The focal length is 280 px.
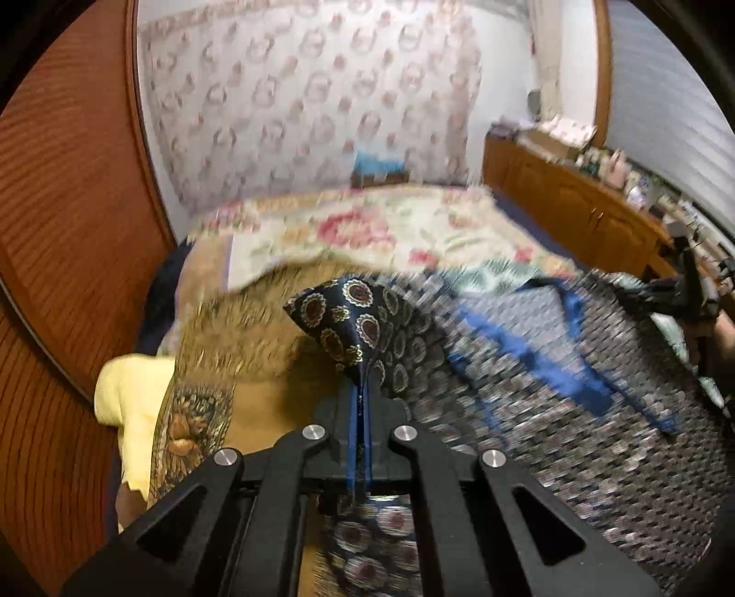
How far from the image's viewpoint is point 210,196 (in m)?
1.64

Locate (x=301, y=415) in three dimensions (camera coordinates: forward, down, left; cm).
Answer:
(15.2, 6.1, 3.3)

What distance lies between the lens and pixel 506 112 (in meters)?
1.59

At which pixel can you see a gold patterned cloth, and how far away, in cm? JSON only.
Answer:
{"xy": [220, 348], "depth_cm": 18.9}

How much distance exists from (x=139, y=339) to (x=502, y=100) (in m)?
2.56

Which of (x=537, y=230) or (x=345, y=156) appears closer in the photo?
(x=537, y=230)

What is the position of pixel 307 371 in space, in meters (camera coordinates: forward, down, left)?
(0.172, 0.039, 0.033)

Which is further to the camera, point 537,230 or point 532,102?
point 532,102

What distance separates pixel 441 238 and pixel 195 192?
1.66 metres

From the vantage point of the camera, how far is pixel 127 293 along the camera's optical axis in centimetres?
58.8

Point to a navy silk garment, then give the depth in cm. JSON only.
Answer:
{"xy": [528, 413], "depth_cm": 18.9}

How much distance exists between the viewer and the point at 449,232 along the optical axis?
976mm

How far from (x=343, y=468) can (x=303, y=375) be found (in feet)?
0.36

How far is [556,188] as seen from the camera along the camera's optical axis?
1.27 m

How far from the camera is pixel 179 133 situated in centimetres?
127.9

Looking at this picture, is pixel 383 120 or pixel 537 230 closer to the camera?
pixel 537 230

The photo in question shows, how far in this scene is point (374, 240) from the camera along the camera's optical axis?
93.1cm

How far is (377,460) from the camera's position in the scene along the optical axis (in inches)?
2.70

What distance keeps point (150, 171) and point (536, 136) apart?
206.7cm
